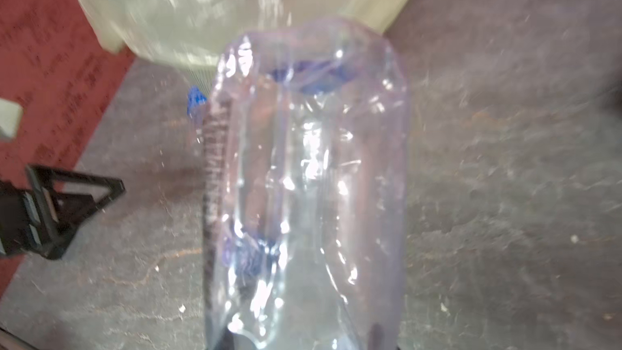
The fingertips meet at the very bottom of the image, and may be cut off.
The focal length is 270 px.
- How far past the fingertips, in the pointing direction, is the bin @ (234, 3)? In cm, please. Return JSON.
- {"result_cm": 12.3}
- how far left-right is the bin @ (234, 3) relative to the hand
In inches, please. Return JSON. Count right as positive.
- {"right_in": -1.5}
